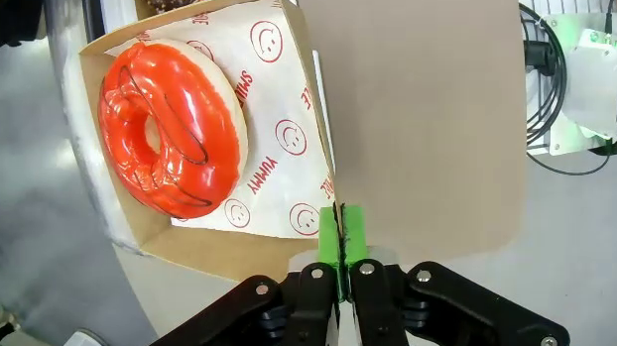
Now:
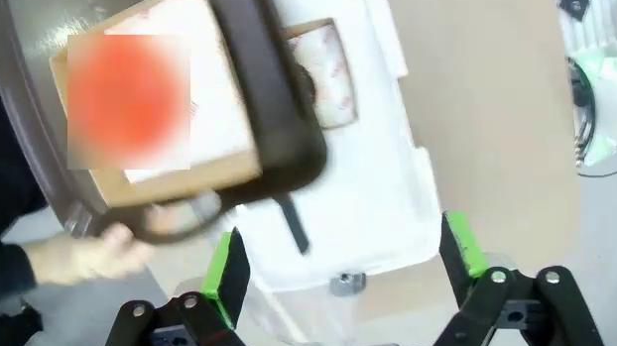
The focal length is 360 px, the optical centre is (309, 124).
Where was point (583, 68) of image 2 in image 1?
[554, 32]
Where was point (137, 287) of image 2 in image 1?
[86, 229]
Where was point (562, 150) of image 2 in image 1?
[506, 101]
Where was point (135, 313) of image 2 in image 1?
on the gripper
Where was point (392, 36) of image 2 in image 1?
out of view
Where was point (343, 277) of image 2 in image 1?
hidden
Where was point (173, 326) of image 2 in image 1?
on the gripper
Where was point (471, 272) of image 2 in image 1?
on the gripper
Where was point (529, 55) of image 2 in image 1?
out of view
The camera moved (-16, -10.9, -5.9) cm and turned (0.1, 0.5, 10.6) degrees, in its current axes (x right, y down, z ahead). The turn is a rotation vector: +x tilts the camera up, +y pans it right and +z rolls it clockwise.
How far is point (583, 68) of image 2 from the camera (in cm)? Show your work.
Match in image 1: (554, 32)
Lens distortion: too large to triangulate
Depth by eye: about 52.6 cm
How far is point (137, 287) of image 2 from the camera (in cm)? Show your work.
Match in image 1: (86, 229)
Lens distortion: too large to triangulate
Depth by eye: about 177.3 cm
